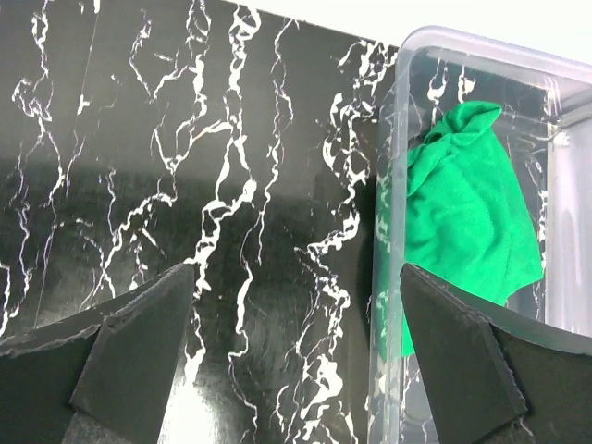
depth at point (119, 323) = 3.6in.
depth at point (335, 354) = 13.6in.
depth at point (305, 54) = 14.5in.
